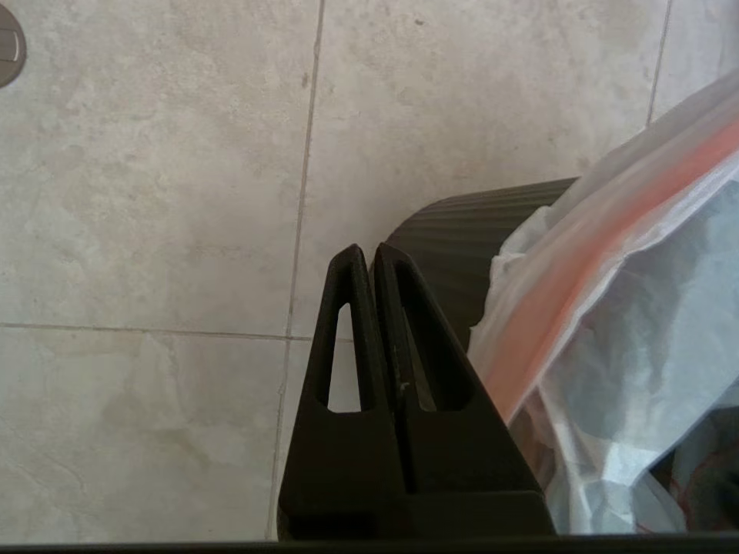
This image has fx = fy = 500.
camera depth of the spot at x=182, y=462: 38.1 cm
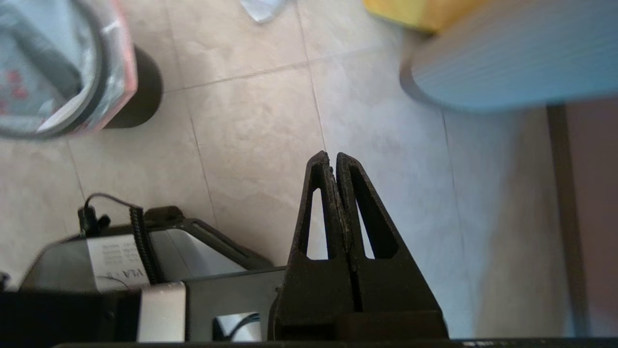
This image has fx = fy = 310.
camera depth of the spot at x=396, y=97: 75.2 cm
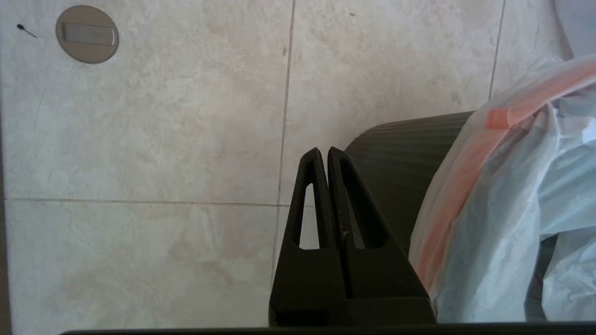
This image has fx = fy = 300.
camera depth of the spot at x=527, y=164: 13.0 cm
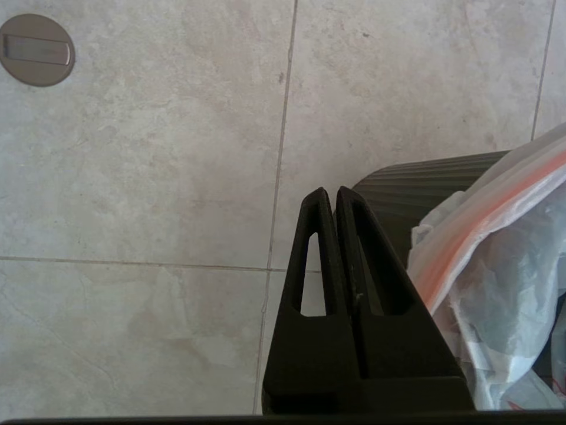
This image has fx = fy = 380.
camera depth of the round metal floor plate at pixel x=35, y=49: 34.4 cm
